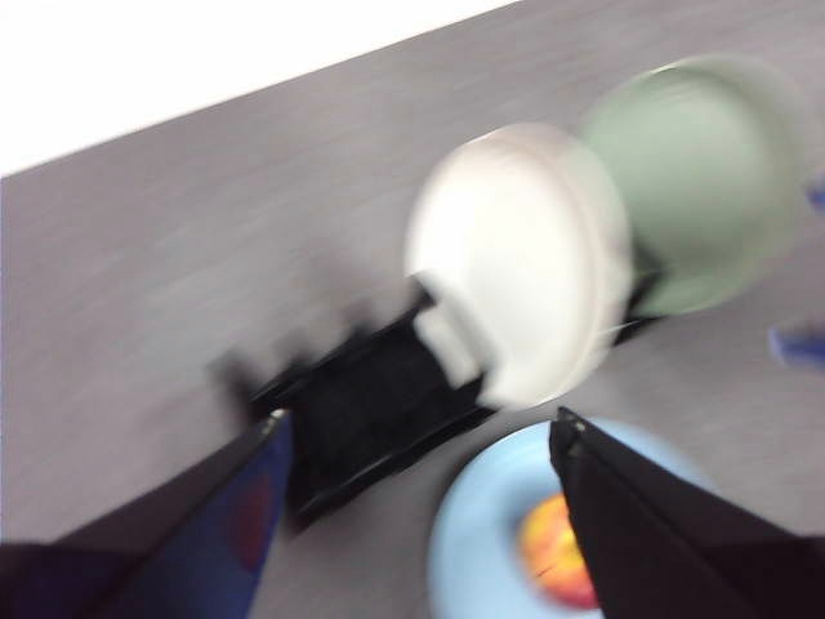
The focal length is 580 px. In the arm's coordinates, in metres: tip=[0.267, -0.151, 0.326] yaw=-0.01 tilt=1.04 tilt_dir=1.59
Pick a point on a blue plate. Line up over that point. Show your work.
Blue plate: pixel (480, 580)
Spot straight below the gripper: below the image
Error right in the image ≈ 0.022 m
Error up in the image ≈ 0.047 m
Image right, in the arm's axes = (cos(yaw), sin(yaw)) = (cos(-0.01), sin(-0.01)) = (1.000, -0.010)
Image up, in the arm's axes = (-sin(yaw), cos(yaw)) = (0.010, 1.000)
Move = error right × image right + error up × image up = 0.022 × (1.000, -0.010) + 0.047 × (0.010, 1.000) = (0.022, 0.047) m
New position = tip + move = (0.267, -0.151) + (0.022, 0.047) = (0.289, -0.104) m
Length of the move = √(0.022² + 0.047²) = 0.052 m
Lined up already (within 0.02 m)? 0.052 ≥ 0.02, so no
